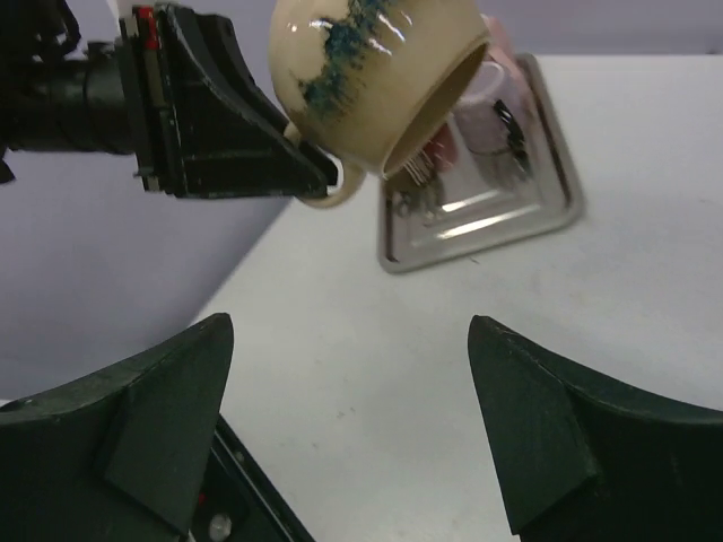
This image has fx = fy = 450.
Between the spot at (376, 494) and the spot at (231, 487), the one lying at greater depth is the spot at (231, 487).
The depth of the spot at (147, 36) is 22.8 cm.
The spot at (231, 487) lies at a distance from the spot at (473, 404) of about 30.3 cm.
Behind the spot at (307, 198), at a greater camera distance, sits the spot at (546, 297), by 19.1 cm.
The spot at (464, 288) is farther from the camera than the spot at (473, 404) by 7.9 cm.
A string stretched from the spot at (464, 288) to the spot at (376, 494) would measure 23.8 cm.
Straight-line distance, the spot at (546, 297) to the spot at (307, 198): 30.2 cm.
